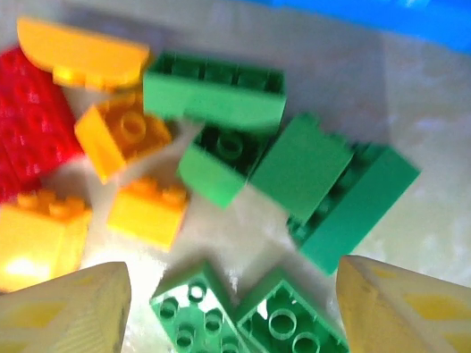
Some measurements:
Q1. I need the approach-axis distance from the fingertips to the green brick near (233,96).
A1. 8.0 cm

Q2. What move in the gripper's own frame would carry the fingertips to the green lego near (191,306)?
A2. left 1.9 cm; down 7.4 cm; forward 5.1 cm

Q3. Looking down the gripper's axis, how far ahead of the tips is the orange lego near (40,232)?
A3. 5.7 cm

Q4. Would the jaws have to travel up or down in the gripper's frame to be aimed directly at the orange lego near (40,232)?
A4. down

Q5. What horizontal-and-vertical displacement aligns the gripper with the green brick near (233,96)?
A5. right 0.1 cm; up 2.4 cm

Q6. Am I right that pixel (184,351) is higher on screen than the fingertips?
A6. no

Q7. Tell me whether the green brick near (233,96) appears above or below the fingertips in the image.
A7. above

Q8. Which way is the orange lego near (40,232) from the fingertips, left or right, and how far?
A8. left 8.8 cm

